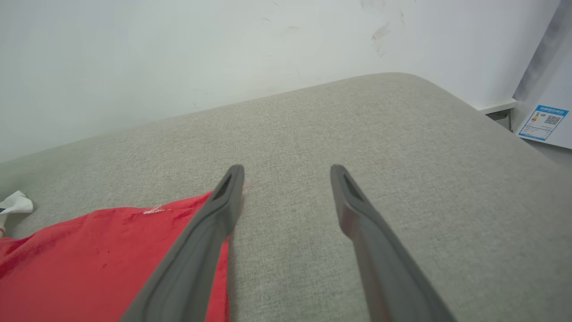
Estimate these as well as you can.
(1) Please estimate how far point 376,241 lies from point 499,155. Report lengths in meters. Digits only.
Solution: 0.243
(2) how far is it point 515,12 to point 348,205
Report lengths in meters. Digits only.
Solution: 0.813
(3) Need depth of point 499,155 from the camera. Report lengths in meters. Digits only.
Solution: 0.218
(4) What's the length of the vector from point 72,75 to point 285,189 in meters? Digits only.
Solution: 0.587
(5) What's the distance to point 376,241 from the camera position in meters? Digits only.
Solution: 0.070
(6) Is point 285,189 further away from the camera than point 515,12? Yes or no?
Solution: no
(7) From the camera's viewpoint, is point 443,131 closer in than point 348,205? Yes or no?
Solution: no
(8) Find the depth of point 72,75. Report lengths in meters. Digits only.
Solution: 0.473
